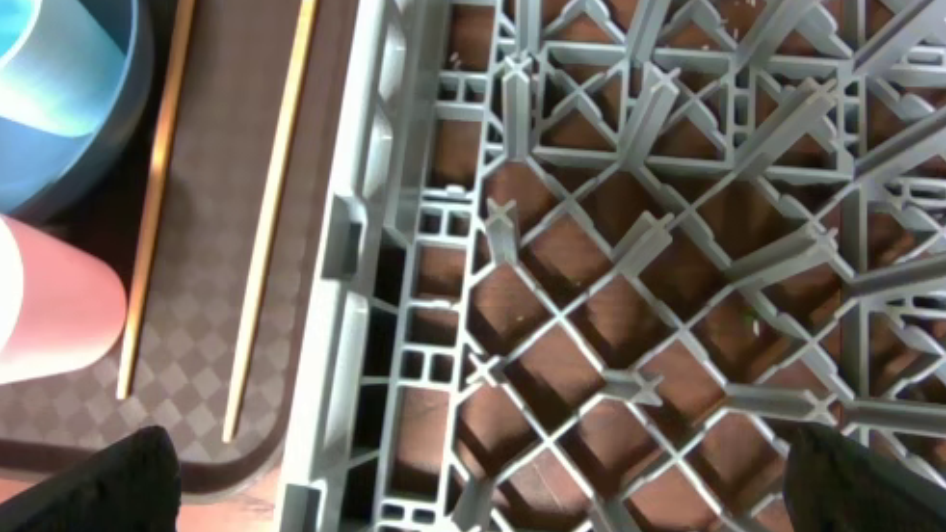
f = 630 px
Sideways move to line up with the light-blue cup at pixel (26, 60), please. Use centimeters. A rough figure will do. Left 18 centimeters.
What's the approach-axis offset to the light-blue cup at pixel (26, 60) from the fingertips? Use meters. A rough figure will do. 0.19 meters.
